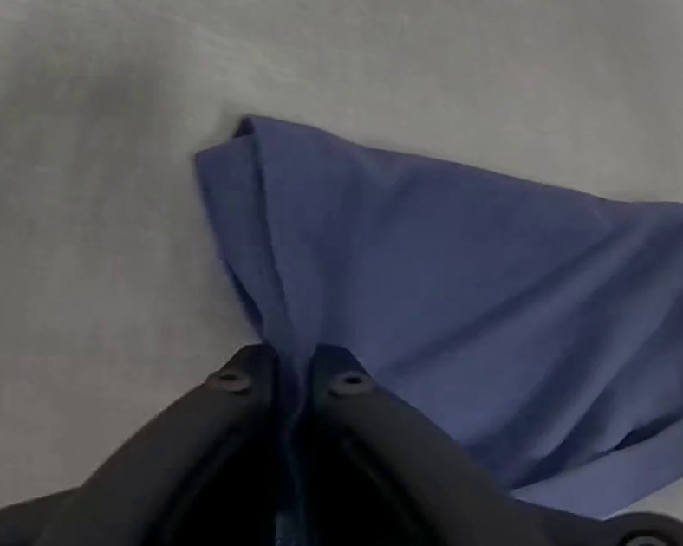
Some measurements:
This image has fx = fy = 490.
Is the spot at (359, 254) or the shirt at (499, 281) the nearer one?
spot at (359, 254)
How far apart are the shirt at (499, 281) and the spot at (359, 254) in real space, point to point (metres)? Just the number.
0.058
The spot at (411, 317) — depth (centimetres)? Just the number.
15.3
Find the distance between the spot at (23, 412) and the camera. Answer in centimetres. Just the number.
9.3
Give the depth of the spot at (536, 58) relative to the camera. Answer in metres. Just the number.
0.217
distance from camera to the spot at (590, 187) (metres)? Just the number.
0.217
